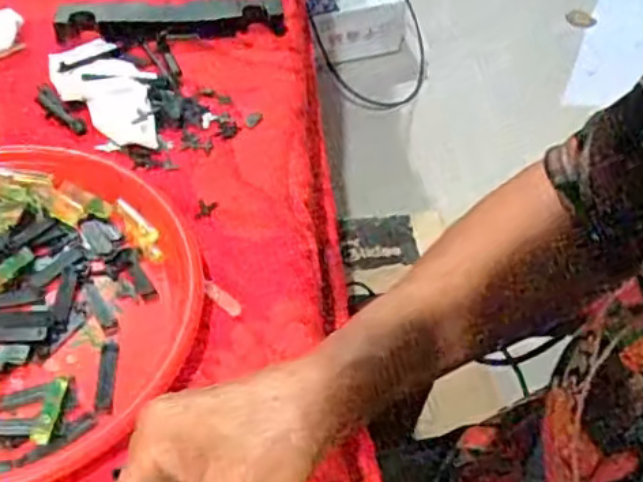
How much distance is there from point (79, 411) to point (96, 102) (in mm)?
264

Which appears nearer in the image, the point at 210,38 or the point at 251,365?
the point at 251,365

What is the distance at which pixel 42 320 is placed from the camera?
45.3cm

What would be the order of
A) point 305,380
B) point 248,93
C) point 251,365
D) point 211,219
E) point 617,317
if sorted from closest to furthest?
1. point 617,317
2. point 305,380
3. point 251,365
4. point 211,219
5. point 248,93

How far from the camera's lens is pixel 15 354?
43.9 centimetres

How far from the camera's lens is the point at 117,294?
47.9 centimetres

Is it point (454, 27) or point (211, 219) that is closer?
point (211, 219)

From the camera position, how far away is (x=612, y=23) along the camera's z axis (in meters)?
1.72

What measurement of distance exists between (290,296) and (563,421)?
0.781 feet

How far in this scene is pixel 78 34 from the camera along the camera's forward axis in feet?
2.13

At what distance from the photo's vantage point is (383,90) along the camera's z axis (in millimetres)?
1418

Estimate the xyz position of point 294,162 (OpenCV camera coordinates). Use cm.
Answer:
(-2.0, -5.8, 57.2)

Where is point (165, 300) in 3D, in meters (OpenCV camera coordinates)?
(-0.099, 0.037, 0.479)

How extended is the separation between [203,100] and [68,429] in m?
0.29

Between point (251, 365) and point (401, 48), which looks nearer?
point (251, 365)

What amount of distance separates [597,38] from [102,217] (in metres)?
1.49

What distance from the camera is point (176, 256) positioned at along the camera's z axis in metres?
0.50

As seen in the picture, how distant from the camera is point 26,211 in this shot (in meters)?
0.50

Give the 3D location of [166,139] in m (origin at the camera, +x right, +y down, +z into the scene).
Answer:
(-0.118, -0.077, 0.575)

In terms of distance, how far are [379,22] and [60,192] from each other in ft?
3.33

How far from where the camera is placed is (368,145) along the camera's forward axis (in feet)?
4.60

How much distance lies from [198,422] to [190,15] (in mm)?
451

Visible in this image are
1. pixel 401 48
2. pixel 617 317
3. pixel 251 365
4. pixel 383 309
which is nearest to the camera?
pixel 617 317
